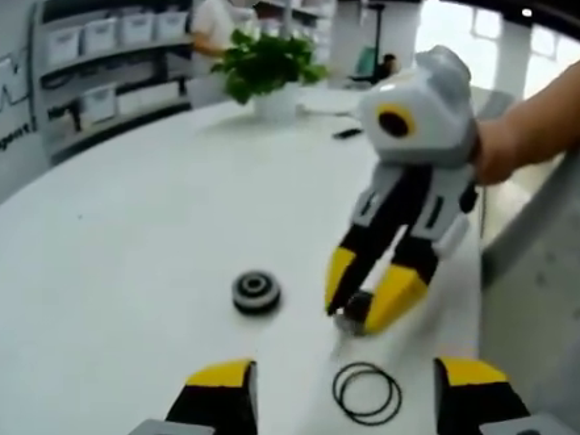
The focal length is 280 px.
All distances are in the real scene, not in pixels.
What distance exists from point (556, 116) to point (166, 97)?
111.26 inches

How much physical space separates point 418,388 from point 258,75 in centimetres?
83.3

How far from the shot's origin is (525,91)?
3.299 meters

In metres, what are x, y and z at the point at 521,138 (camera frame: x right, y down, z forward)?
(0.228, -0.086, 0.203)

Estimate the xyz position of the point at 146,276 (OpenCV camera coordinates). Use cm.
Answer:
(-16.3, 6.2, 27.9)

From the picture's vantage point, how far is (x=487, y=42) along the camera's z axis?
10.979 feet

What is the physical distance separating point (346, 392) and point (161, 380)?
0.470ft

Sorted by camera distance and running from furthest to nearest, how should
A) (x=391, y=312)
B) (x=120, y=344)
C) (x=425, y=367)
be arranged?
(x=120, y=344)
(x=425, y=367)
(x=391, y=312)

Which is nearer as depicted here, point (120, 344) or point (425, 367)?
point (425, 367)

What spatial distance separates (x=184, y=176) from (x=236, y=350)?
39.3 cm

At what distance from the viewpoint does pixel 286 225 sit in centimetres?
35.2

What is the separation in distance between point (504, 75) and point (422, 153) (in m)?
5.474

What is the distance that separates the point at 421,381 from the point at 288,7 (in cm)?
395.6

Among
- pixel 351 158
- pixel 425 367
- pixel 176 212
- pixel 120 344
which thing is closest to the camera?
pixel 425 367

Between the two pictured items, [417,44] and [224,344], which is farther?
[417,44]

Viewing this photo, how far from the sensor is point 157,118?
8.295 ft

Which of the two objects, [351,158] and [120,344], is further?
[351,158]

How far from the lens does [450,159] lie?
0.550 feet

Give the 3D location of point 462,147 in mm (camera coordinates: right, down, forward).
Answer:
(113, -49, 157)

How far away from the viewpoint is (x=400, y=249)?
0.170 meters

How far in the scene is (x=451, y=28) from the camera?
3.592 meters

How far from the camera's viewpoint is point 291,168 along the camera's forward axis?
0.514m

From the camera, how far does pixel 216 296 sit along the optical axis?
25.4 cm
